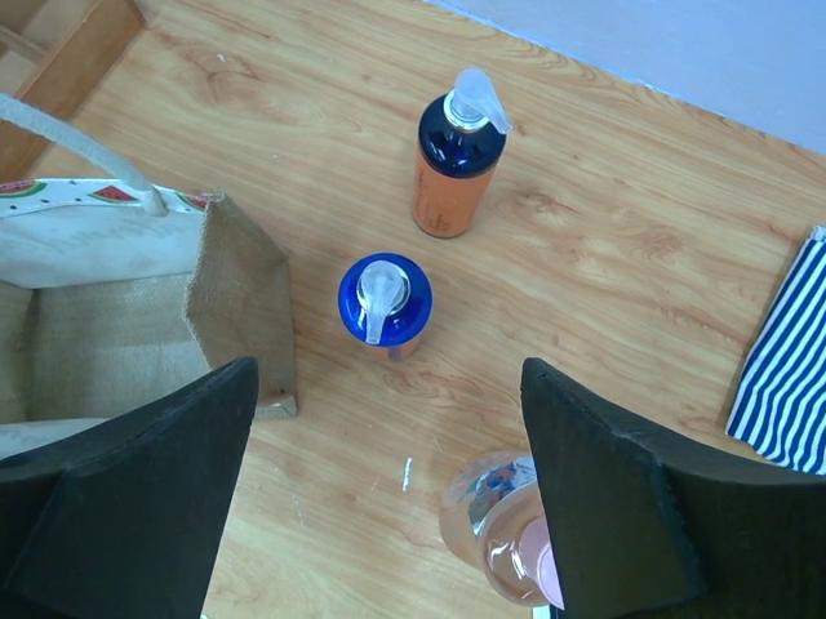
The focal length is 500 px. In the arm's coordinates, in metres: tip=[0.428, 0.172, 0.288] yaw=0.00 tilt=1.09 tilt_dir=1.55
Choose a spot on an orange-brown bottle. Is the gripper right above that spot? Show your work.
Orange-brown bottle: pixel (466, 125)
Going straight down, the gripper lands at: (389, 403)
Error right in the image ≈ 0.042 m
Error up in the image ≈ 0.149 m
Image right, in the arm's axes = (cos(yaw), sin(yaw)) = (cos(0.00), sin(0.00)) = (1.000, 0.000)
Image up, in the arm's axes = (-sin(yaw), cos(yaw)) = (0.000, 1.000)
Move = error right × image right + error up × image up = 0.042 × (1.000, 0.000) + 0.149 × (0.000, 1.000) = (0.042, 0.149) m
New position = tip + move = (0.428, 0.172) + (0.042, 0.149) = (0.470, 0.321) m
Length of the move = √(0.042² + 0.149²) = 0.155 m
Lined up (within 0.02 m)? 0.155 ≥ 0.02, so no
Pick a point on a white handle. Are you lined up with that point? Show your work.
White handle: pixel (27, 116)
Going straight down, the gripper lands at: (389, 403)
Error right in the image ≈ -0.155 m
Error up in the image ≈ 0.112 m
Image right, in the arm's axes = (cos(yaw), sin(yaw)) = (cos(0.00), sin(0.00)) = (1.000, 0.000)
Image up, in the arm's axes = (-sin(yaw), cos(yaw)) = (0.000, 1.000)
Move = error right × image right + error up × image up = -0.155 × (1.000, 0.000) + 0.112 × (0.000, 1.000) = (-0.155, 0.112) m
New position = tip + move = (0.428, 0.172) + (-0.155, 0.112) = (0.273, 0.284) m
Length of the move = √((-0.155)² + 0.112²) = 0.191 m
Lined up (within 0.02 m)? 0.191 ≥ 0.02, so no
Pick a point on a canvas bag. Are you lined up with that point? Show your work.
Canvas bag: pixel (138, 284)
Going straight down, the gripper lands at: (389, 403)
Error right in the image ≈ -0.213 m
Error up in the image ≈ 0.098 m
Image right, in the arm's axes = (cos(yaw), sin(yaw)) = (cos(0.00), sin(0.00)) = (1.000, 0.000)
Image up, in the arm's axes = (-sin(yaw), cos(yaw)) = (0.000, 1.000)
Move = error right × image right + error up × image up = -0.213 × (1.000, 0.000) + 0.098 × (0.000, 1.000) = (-0.213, 0.098) m
New position = tip + move = (0.428, 0.172) + (-0.213, 0.098) = (0.215, 0.270) m
Length of the move = √((-0.213)² + 0.098²) = 0.234 m
Lined up (within 0.02 m)? 0.234 ≥ 0.02, so no
